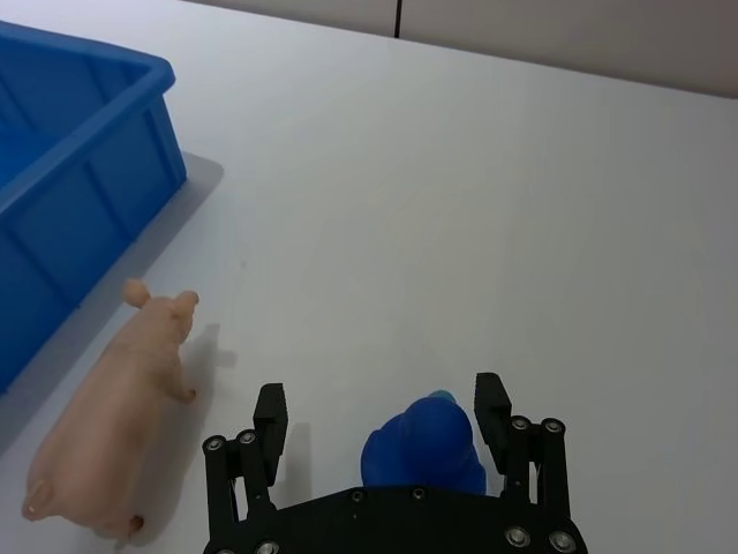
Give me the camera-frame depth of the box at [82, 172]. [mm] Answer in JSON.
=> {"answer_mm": 203}
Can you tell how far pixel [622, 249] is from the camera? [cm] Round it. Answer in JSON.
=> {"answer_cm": 27}
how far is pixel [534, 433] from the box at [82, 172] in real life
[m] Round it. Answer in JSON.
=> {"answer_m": 0.21}
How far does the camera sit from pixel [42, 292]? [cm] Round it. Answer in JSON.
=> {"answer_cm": 20}
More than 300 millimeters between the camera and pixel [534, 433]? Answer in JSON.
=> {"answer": false}
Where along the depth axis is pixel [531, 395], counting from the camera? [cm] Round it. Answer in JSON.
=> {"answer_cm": 21}
